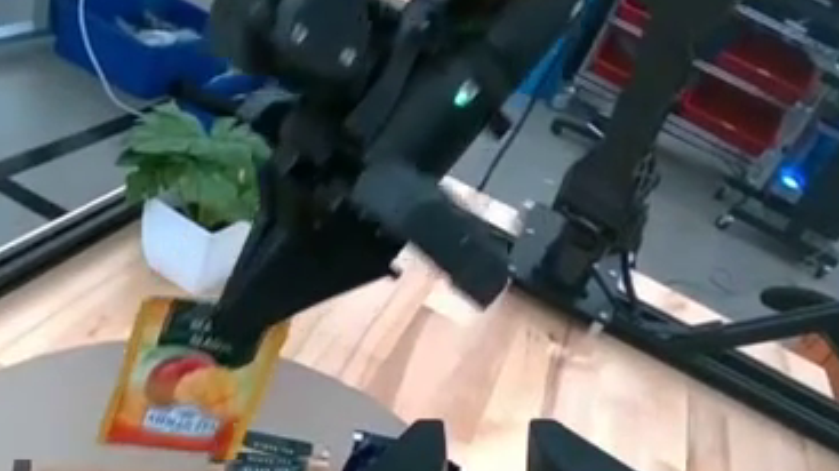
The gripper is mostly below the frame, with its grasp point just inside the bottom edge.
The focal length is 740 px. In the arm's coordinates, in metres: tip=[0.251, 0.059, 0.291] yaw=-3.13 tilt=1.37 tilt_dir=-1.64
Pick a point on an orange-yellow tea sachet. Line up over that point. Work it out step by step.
Orange-yellow tea sachet: pixel (195, 376)
Spot straight below the gripper: below the image
Gap right in the image ≈ -0.060 m
Gap up in the image ≈ 0.170 m
Image right, in the arm's axes = (cos(yaw), sin(yaw)) = (cos(-3.13), sin(-3.13)) = (-1.000, -0.012)
Image up, in the arm's axes = (-sin(yaw), cos(yaw)) = (0.012, -1.000)
Move = gap right × image right + gap up × image up = -0.060 × (-1.000, -0.012) + 0.170 × (0.012, -1.000) = (0.062, -0.169) m
Target = tip + move = (0.251, 0.059) + (0.062, -0.169) = (0.313, -0.110) m
Length of the move = √(0.062² + (-0.169)²) = 0.180 m
Lined up to begin with (within 0.02 m)? 0.180 ≥ 0.02, so no
